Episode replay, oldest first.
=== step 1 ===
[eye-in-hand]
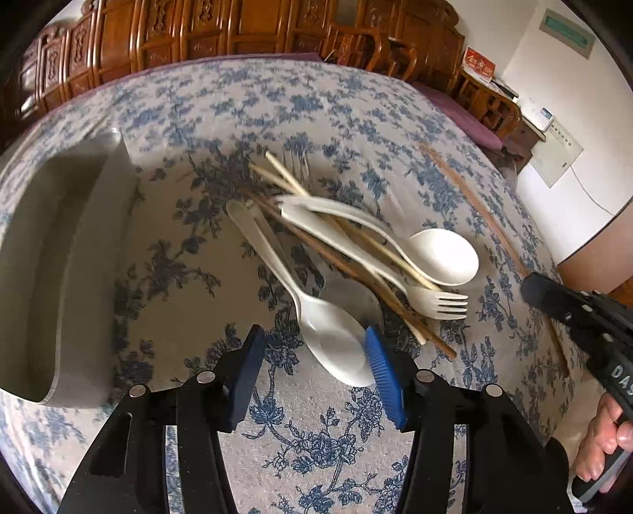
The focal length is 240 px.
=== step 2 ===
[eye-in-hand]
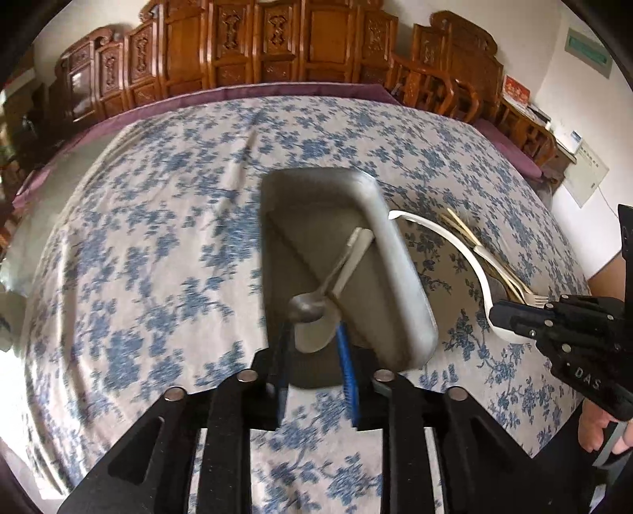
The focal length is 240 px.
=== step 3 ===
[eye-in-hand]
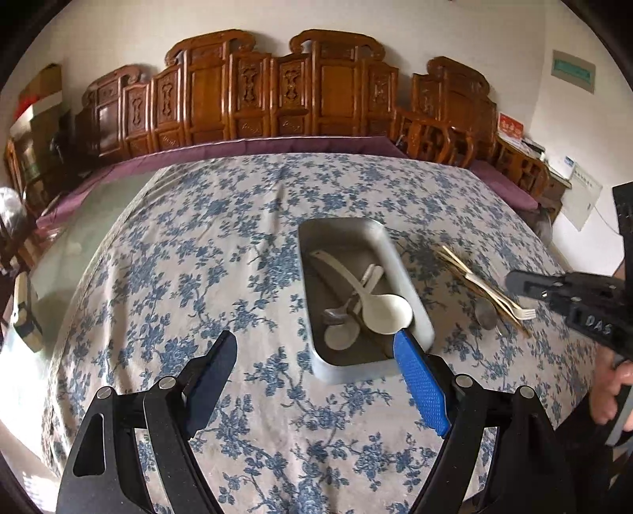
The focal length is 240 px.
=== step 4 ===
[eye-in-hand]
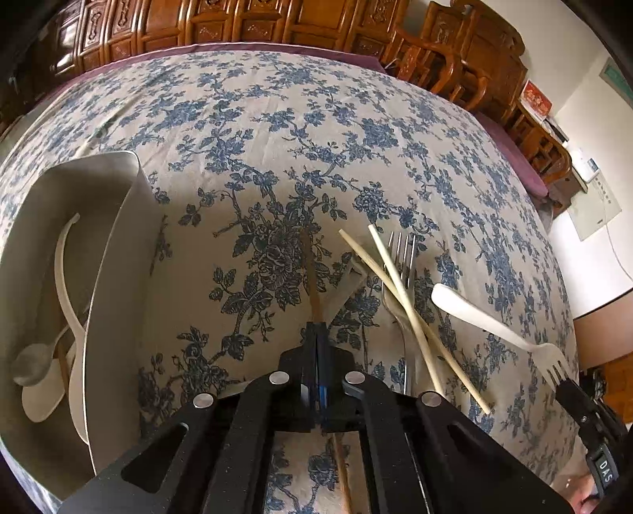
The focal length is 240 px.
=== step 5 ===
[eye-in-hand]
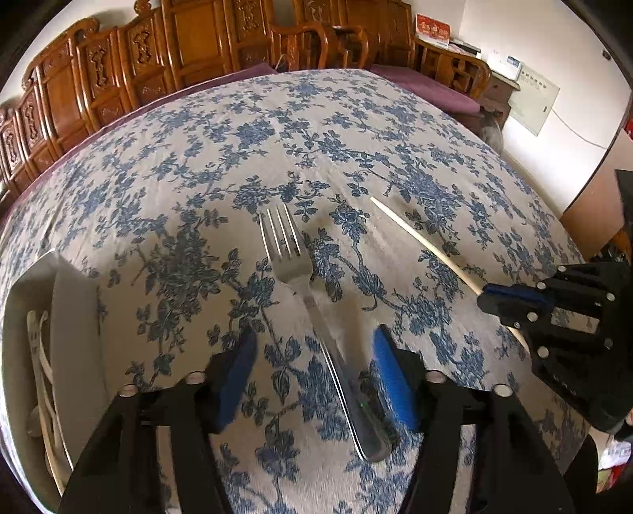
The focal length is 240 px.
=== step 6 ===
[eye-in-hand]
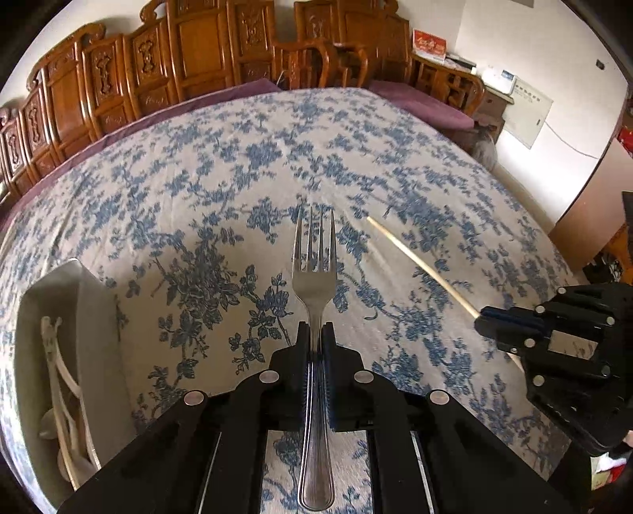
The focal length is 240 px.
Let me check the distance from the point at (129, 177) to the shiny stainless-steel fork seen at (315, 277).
~33.9 cm
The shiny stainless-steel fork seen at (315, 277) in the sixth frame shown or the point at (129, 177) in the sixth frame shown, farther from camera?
the point at (129, 177) in the sixth frame shown
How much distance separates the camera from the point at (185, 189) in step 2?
~29.2 cm
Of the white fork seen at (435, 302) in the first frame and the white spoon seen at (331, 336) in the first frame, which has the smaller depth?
the white spoon
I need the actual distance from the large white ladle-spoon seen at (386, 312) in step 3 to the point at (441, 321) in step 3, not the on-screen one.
~8.7 cm
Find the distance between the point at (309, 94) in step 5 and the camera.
~33.4 cm
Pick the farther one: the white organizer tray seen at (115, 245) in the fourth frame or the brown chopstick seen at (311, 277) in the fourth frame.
the brown chopstick
